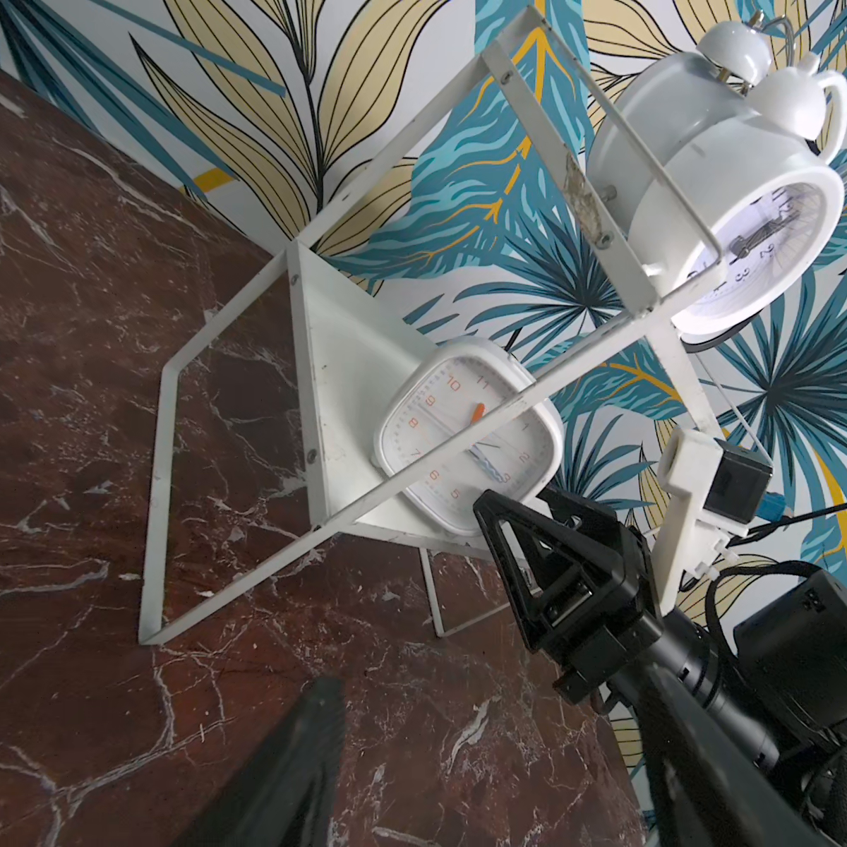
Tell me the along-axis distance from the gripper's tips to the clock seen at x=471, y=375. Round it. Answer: ~17 cm
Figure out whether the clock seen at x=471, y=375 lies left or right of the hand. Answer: left
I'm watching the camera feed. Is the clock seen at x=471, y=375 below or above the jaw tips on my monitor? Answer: above
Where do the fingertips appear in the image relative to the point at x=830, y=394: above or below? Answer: below
